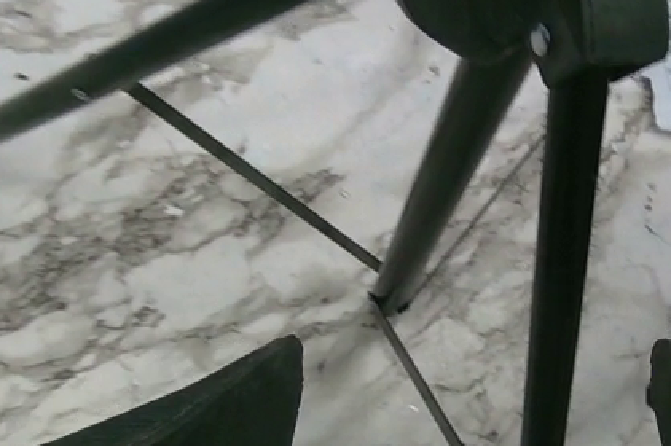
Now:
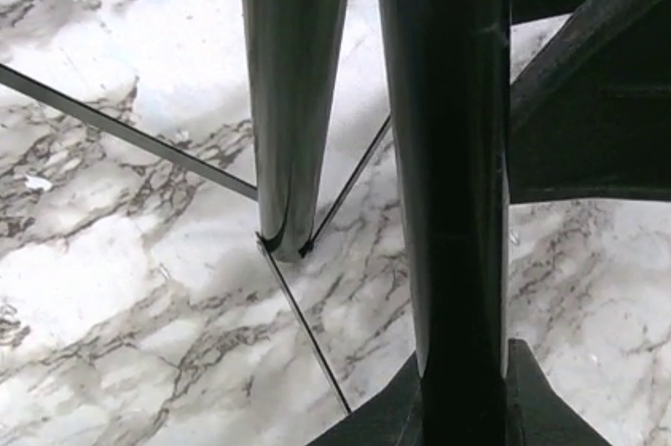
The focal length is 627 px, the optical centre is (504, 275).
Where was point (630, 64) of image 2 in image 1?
moved
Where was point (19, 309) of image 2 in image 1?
[158, 301]
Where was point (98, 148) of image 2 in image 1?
[216, 188]
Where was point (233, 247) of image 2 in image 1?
[312, 263]
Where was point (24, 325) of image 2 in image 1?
[160, 312]
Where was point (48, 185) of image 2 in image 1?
[181, 213]
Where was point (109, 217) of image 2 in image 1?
[222, 237]
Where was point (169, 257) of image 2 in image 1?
[265, 267]
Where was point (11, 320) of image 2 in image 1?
[152, 308]
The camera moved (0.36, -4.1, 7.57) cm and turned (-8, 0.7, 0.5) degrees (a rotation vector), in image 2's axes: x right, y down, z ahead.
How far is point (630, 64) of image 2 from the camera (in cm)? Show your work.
Same point in image 1: it moved, so can't triangulate
Depth ≈ 10.6 cm
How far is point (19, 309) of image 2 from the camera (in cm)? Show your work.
Same point in image 1: (158, 301)
Lens distortion: too large to triangulate
Depth ≈ 22.6 cm
